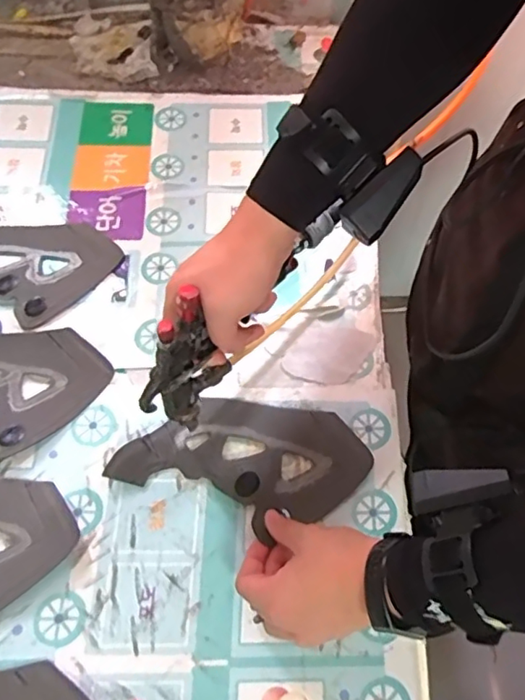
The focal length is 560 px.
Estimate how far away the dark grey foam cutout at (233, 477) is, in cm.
52.0
